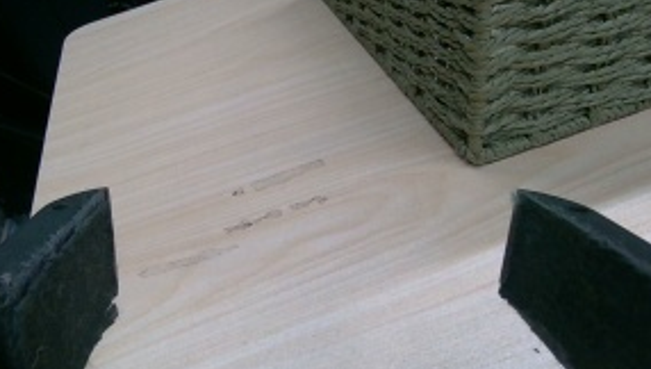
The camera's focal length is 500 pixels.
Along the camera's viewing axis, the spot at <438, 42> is 24.3cm out.
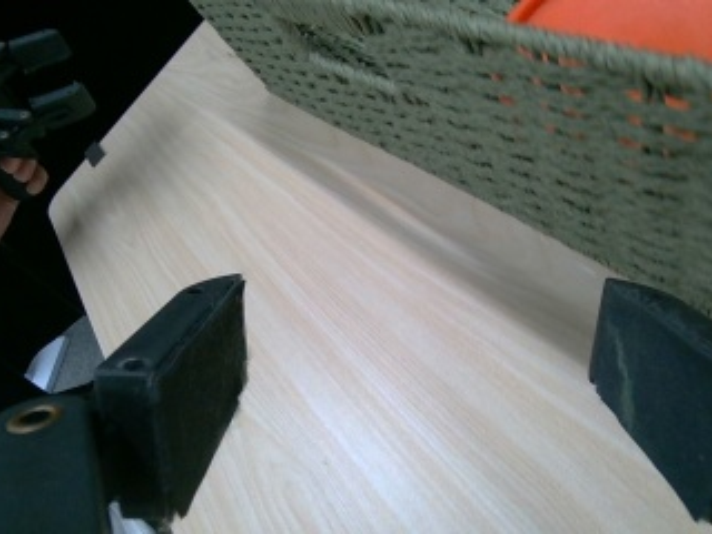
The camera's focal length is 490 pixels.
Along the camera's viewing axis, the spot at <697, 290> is 16.4cm out.
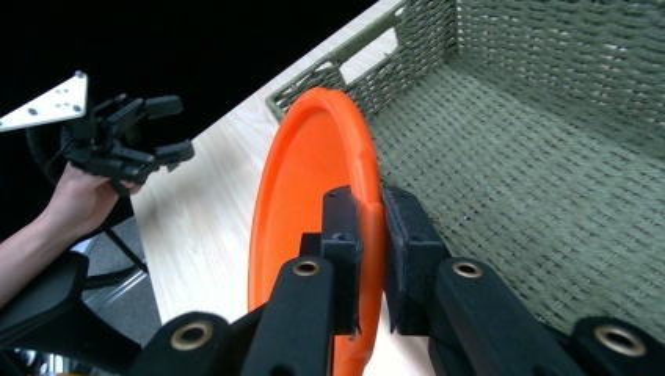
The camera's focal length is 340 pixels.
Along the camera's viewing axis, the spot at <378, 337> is 29.9cm out.
